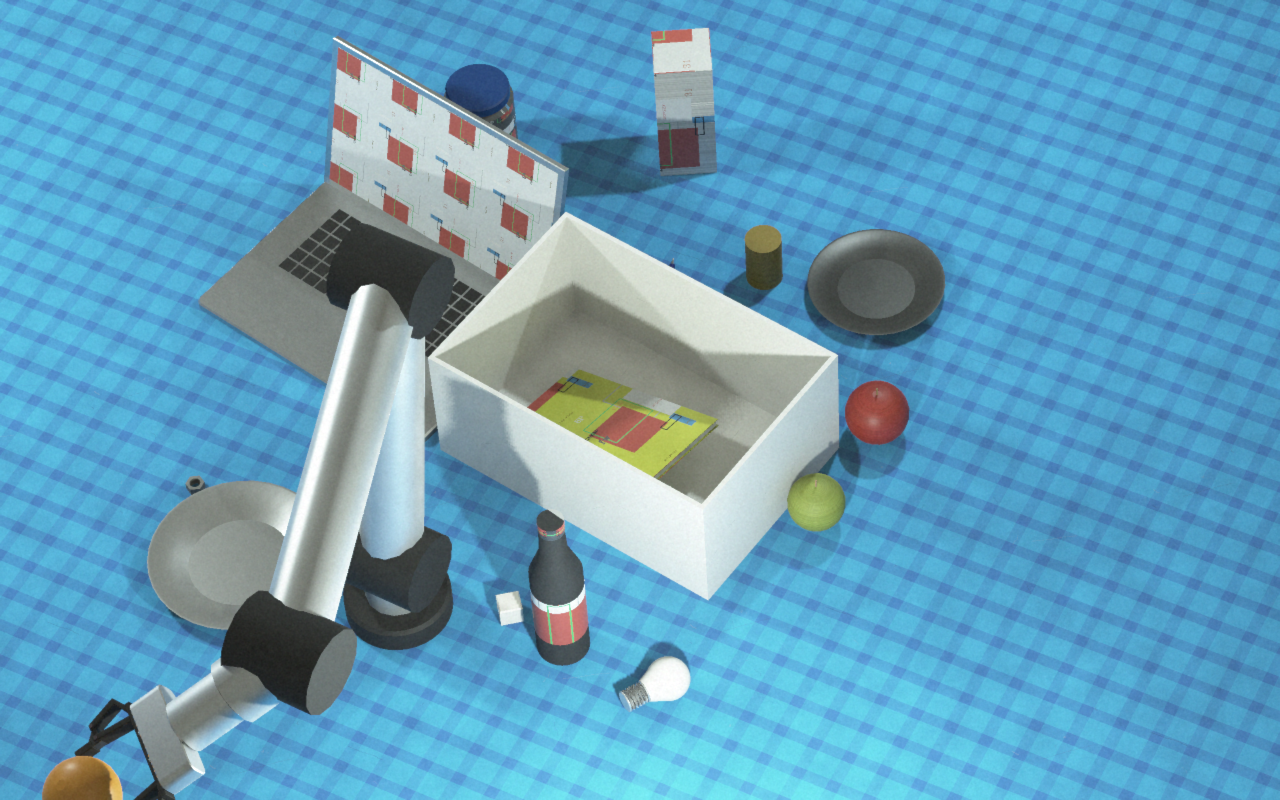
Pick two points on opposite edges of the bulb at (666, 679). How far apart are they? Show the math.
Physical size ≈ 7.3 cm
Endpoints: (634, 709), (684, 664)
Size in pixels = √((684 - 634)² + (709 - 664)²) = 67 px
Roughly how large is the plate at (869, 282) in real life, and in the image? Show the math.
Physical size ≈ 16.2 cm
Endpoints: (807, 282), (944, 282)
Size in pixels = 944 - 807 = 137 px
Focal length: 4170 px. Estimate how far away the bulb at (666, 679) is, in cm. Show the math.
Distance from the camera = focal length · physical size / size in pixels = 4170 · 7.3 / 67 = 454.3 cm
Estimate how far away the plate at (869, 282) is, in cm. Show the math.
Distance from the camera = focal length · physical size / size in pixels = 4170 · 16.2 / 137 = 493.1 cm
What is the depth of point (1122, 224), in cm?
498.0
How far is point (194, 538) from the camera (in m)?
4.748
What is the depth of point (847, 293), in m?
4.929
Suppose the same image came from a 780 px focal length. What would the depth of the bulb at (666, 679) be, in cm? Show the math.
Distance from the camera = focal length · physical size / size in pixels = 780 · 7.3 / 67 = 85.0 cm
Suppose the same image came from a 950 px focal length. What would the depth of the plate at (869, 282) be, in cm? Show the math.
Distance from the camera = focal length · physical size / size in pixels = 950 · 16.2 / 137 = 112.3 cm
